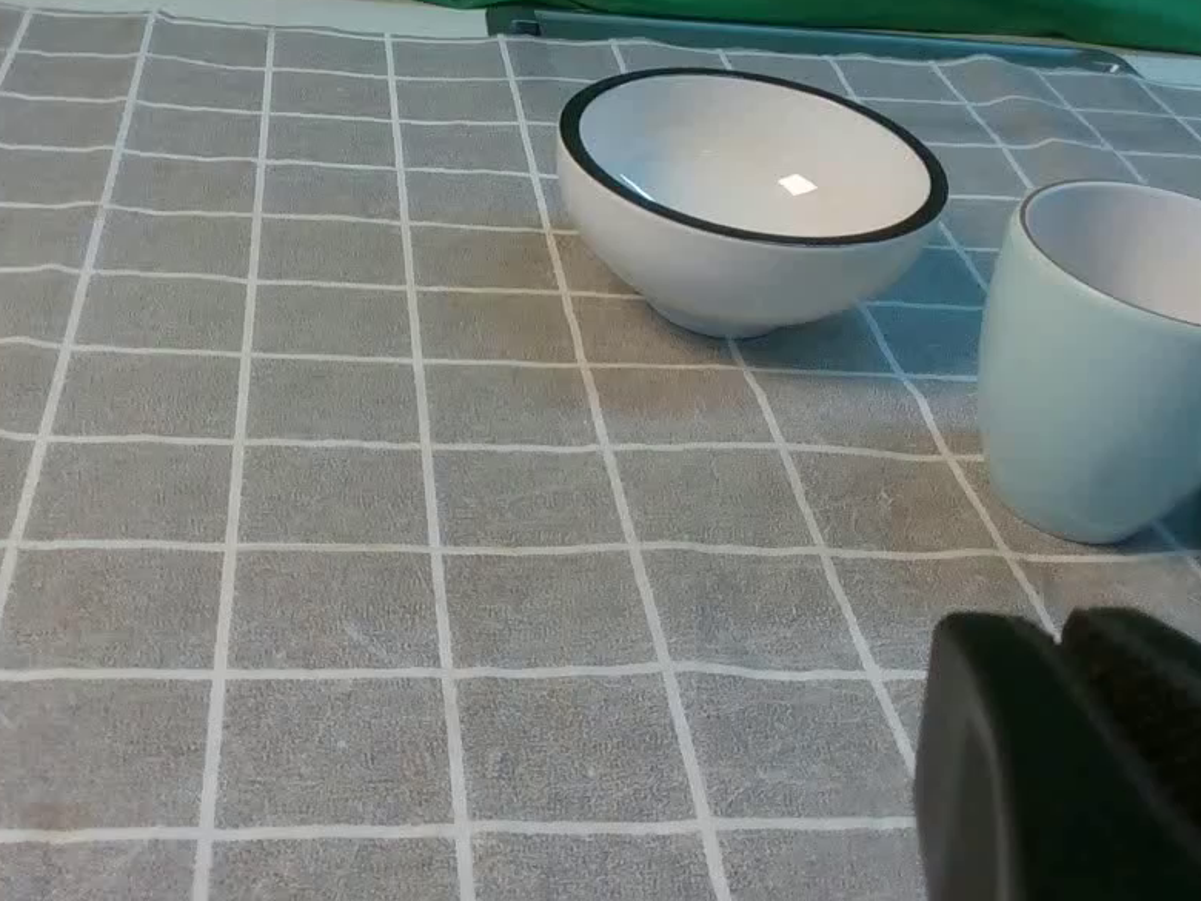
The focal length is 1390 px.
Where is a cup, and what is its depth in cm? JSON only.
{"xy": [1144, 364], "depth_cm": 31.7}
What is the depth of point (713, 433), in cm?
38.1
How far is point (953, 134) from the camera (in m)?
0.56
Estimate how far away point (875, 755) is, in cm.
29.6
